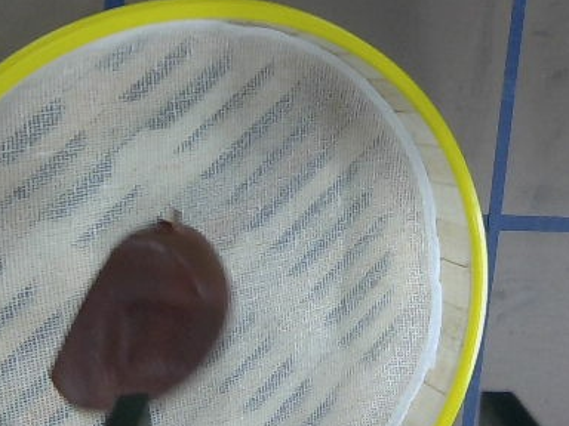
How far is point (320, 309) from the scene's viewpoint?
292 mm

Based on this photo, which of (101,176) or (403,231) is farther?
(403,231)

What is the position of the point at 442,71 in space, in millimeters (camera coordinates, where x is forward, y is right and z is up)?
(400, 92, 83)

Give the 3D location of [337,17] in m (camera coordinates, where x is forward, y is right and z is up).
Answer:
(0.367, 0.028, 0.106)

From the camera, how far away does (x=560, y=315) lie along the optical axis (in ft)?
1.545

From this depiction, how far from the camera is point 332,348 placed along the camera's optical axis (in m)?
0.296

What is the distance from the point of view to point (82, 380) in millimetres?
255

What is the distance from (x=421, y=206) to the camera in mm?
296

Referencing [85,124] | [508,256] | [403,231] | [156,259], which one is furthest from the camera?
[508,256]

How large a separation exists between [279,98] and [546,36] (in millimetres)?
241

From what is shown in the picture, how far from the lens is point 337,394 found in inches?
11.81

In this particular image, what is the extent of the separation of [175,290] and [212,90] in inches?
3.05

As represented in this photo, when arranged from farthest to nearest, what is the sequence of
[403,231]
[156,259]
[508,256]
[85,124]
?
1. [508,256]
2. [403,231]
3. [156,259]
4. [85,124]

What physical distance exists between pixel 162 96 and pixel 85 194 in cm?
4.5

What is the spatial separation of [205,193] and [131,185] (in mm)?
29

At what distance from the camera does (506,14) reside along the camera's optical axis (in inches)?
16.22

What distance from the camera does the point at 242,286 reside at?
27.7 cm

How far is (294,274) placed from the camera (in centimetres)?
28.5

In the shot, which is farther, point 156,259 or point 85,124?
point 156,259

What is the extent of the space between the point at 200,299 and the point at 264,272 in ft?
0.094

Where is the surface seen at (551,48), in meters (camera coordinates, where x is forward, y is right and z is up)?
(0.430, 0.168, 0.104)

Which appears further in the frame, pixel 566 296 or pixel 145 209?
pixel 566 296

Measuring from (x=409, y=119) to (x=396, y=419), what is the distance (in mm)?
128
